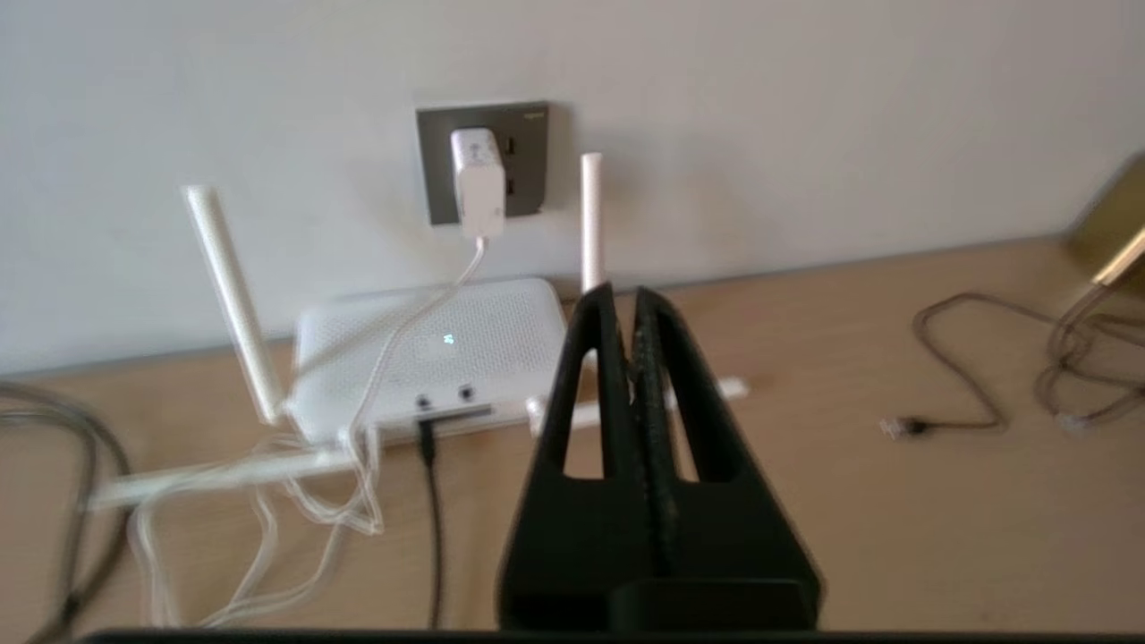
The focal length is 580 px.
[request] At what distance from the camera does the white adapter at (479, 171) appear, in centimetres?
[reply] About 34.8 cm from the camera.
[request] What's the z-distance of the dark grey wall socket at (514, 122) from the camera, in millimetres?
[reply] Roughly 379 mm.
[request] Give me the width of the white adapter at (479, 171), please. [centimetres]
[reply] Approximately 3.0 cm.
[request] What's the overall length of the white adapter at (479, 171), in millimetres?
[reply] close to 68 mm
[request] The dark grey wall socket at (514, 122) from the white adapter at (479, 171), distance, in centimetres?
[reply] roughly 5.4 cm
